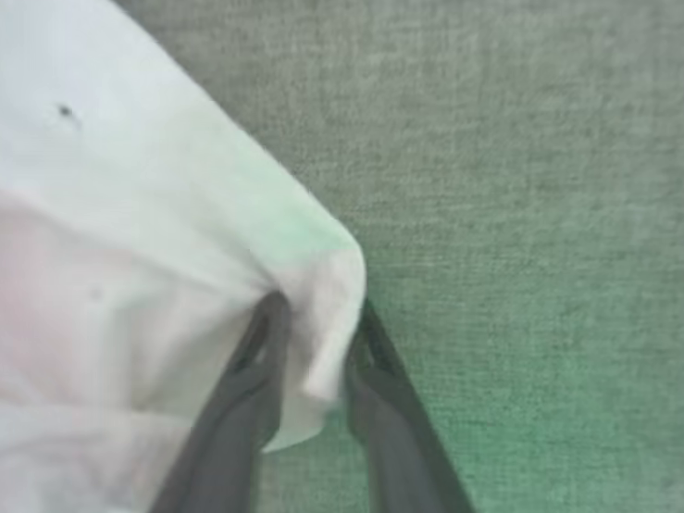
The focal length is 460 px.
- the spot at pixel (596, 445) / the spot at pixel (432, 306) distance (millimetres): 42
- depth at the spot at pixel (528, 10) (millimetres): 76
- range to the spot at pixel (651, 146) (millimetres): 81
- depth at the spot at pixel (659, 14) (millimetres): 75
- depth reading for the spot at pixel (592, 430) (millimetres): 94
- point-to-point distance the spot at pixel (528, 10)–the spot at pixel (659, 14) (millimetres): 21
